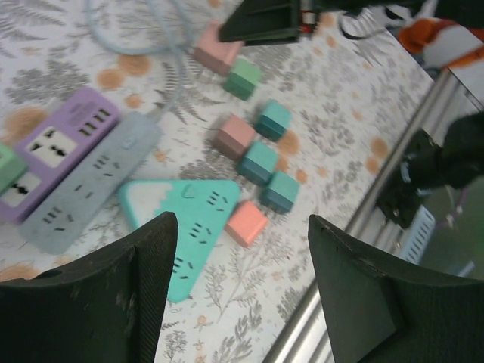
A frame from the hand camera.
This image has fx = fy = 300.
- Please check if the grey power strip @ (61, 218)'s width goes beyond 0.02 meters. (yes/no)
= Yes
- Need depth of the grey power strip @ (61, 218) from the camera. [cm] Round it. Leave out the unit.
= 29
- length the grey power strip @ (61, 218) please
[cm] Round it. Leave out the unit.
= 17
